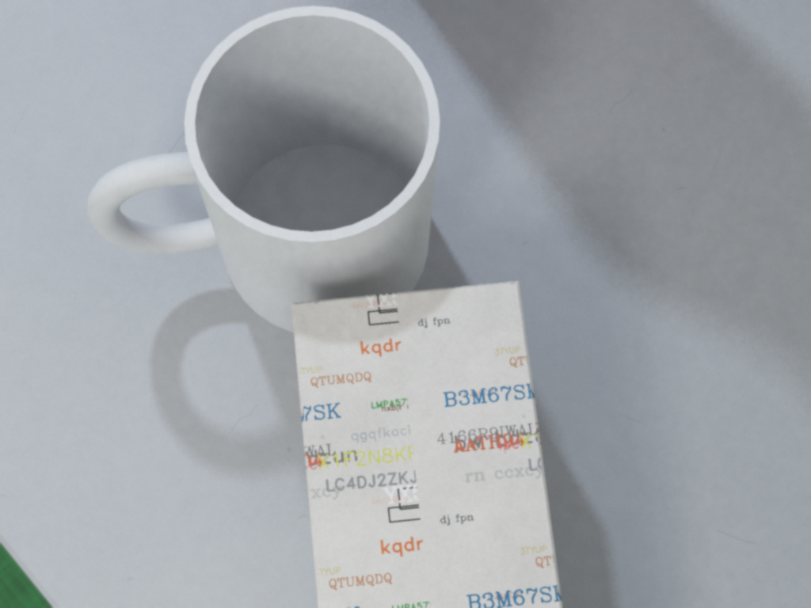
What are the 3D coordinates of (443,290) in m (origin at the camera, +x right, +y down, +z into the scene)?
(0.011, -0.004, 0.441)

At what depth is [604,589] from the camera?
49.4cm

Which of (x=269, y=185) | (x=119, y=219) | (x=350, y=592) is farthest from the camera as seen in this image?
(x=269, y=185)

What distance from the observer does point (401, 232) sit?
443 millimetres

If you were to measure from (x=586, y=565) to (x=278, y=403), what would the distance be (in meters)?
0.12

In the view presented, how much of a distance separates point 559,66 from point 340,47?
12.1 centimetres

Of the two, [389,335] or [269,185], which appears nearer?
[389,335]

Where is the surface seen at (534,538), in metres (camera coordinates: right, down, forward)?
(0.037, 0.067, 0.421)

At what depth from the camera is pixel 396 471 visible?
42.6 cm

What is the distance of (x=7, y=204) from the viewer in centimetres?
52.9

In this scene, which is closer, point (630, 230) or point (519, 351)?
point (519, 351)

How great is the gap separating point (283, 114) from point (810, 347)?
0.20 meters

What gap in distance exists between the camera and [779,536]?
19.68 inches

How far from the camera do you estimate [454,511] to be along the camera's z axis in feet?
1.39

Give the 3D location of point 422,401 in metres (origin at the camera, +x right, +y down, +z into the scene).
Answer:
(0.005, 0.029, 0.432)

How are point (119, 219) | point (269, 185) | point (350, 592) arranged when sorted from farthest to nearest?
1. point (269, 185)
2. point (119, 219)
3. point (350, 592)

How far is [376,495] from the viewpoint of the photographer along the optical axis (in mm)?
424

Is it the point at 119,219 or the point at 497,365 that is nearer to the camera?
the point at 497,365

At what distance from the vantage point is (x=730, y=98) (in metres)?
0.55

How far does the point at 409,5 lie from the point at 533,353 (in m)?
0.14

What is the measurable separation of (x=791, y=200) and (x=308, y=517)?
0.21 m

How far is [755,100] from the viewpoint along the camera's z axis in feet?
1.79

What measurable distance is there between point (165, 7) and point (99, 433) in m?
0.16
